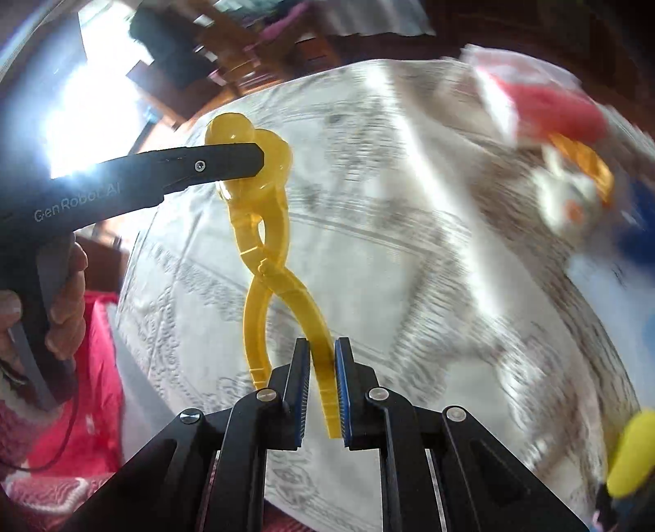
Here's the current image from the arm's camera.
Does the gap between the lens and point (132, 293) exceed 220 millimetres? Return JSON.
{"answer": true}
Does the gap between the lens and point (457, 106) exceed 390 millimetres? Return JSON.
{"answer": false}
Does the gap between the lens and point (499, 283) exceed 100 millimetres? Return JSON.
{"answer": true}
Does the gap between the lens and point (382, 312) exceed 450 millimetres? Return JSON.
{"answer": false}
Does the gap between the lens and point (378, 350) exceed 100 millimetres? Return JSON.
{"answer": true}
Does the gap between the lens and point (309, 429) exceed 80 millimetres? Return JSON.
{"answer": true}
